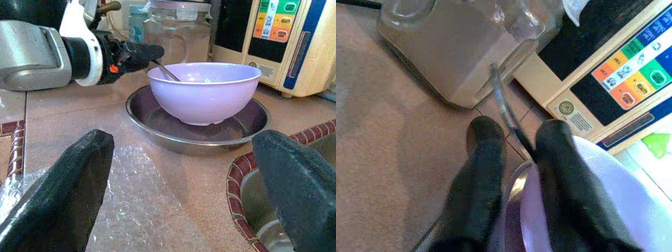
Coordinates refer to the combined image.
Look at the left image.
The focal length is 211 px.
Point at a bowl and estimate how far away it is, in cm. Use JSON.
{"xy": [204, 92], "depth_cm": 21.6}
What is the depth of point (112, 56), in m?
0.25
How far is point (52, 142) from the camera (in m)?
0.24
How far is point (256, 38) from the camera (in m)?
0.38
